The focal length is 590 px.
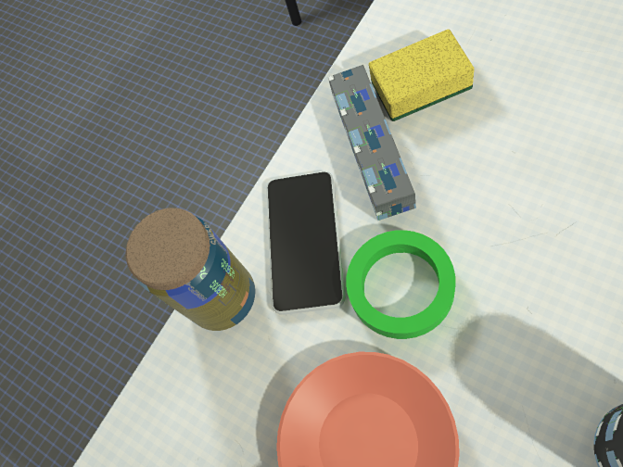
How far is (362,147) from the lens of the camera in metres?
0.632

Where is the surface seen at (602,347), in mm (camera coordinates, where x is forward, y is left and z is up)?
(544, -268, -105)

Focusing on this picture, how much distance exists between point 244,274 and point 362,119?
0.215 meters

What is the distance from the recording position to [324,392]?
56.4 cm

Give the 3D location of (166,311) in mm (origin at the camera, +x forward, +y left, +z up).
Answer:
(1374, 337, -182)

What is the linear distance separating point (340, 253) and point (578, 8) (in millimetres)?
407

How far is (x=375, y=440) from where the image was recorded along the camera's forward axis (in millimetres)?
546

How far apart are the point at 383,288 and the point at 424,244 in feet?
0.204

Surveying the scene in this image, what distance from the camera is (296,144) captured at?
69.5 cm

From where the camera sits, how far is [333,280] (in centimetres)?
61.1

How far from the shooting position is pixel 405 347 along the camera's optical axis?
57.8 centimetres

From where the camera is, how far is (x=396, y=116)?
2.205 ft

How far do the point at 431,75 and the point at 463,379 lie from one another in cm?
32.7

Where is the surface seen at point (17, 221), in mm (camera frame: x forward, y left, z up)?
(1558, 775, 31)

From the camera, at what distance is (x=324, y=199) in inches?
25.56

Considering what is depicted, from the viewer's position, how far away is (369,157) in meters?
0.626

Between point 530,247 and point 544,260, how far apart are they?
0.018 m
